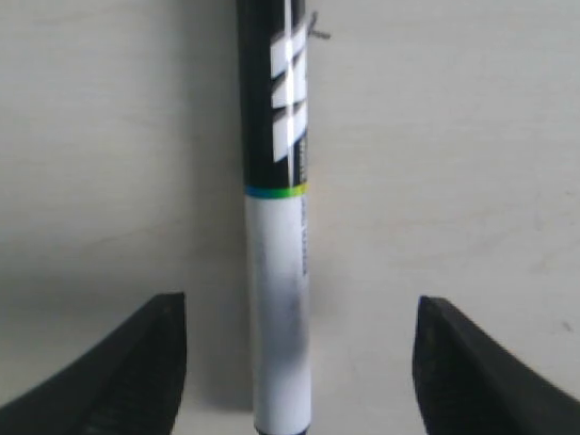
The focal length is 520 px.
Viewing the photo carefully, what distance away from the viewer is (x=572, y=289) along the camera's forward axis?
139 mm

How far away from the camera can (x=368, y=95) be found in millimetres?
121

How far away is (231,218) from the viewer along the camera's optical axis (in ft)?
0.431

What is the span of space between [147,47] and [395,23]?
0.056m

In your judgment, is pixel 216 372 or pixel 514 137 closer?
pixel 514 137

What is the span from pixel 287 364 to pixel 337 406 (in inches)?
1.19

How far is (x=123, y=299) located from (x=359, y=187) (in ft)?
0.222

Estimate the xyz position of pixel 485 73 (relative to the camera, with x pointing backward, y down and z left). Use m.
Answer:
(-0.120, -0.033, -0.045)

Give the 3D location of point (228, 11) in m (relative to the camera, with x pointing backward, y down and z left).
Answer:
(-0.115, -0.046, 0.014)

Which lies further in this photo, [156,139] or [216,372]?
[216,372]

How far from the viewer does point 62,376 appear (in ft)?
0.272

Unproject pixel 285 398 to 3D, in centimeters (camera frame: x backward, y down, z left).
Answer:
(-13.3, 4.5, 0.1)

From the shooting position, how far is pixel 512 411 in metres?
0.075

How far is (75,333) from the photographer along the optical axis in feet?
0.467

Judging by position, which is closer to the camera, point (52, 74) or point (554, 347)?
point (52, 74)

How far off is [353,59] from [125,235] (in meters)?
0.070

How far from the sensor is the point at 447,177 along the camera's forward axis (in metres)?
0.128

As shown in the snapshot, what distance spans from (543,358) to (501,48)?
8.5 centimetres

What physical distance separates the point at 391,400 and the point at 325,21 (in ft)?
0.338

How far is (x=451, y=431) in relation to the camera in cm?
9.8

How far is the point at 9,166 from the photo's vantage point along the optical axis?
0.416 ft
